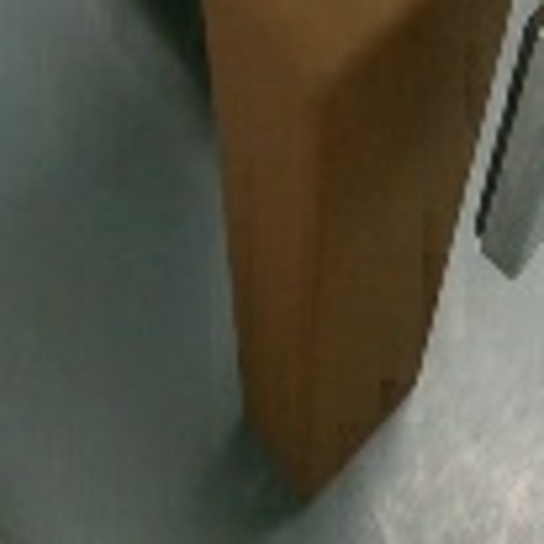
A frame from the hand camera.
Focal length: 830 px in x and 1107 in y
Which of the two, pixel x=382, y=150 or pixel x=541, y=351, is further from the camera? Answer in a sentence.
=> That's pixel x=541, y=351.
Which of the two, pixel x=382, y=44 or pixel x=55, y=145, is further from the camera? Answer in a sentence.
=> That's pixel x=55, y=145.
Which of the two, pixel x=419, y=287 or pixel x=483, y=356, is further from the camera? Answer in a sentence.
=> That's pixel x=483, y=356.
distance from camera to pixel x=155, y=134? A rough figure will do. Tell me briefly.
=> About 29 centimetres from the camera.
